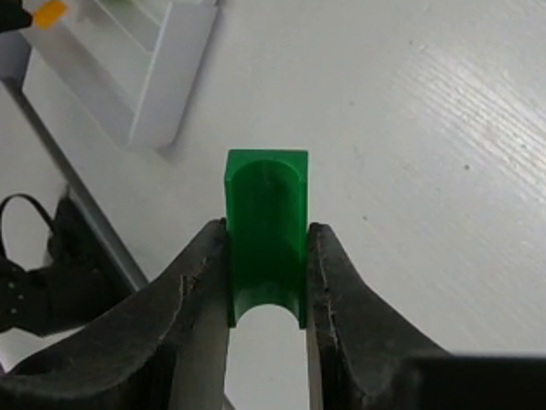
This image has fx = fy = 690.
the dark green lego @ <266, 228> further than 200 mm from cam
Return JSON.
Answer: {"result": false}
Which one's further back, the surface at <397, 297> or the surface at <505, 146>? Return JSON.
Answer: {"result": "surface at <397, 297>"}
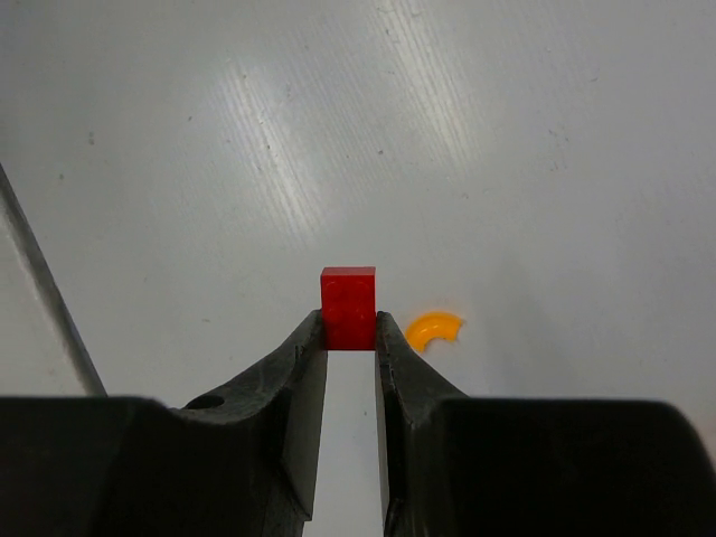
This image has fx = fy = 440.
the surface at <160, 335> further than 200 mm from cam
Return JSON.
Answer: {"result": true}
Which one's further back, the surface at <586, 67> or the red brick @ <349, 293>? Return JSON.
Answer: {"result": "surface at <586, 67>"}
